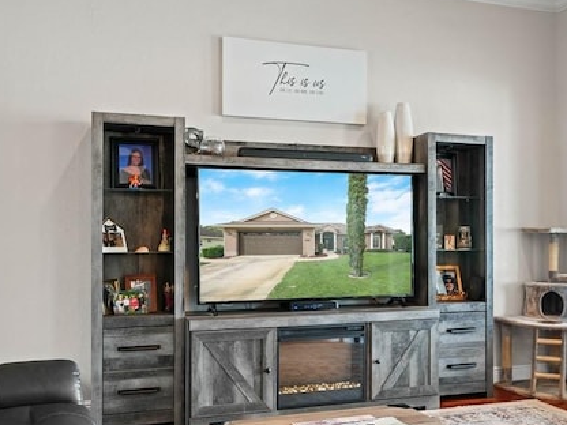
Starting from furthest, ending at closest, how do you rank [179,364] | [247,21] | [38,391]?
[247,21]
[179,364]
[38,391]

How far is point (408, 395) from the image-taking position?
12.7 ft

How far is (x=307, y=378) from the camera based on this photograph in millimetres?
3733

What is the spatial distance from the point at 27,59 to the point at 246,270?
180cm

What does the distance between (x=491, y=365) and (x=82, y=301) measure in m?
2.76

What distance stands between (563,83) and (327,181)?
2.23 metres

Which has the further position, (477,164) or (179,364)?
(477,164)

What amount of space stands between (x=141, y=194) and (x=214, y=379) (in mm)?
1248

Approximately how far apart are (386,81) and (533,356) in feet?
7.29

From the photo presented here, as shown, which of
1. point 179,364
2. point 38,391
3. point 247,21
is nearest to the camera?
point 38,391

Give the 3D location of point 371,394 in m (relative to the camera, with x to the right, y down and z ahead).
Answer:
(0.56, 1.15, 3.78)

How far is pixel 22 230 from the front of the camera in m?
3.77

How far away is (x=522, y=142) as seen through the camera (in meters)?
4.74

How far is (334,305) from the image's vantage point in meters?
3.98

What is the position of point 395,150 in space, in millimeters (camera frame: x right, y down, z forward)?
(789, -432, 4284)

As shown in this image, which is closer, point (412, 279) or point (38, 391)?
point (38, 391)

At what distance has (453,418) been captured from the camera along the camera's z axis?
3585 mm

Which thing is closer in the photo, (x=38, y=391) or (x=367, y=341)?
(x=38, y=391)

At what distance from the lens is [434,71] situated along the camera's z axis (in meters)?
4.56

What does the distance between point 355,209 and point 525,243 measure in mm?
1574

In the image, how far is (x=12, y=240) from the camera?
3.75 metres

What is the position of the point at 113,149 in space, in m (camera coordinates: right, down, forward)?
(-1.02, -0.38, 3.86)

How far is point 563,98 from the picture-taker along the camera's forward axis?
15.7 ft
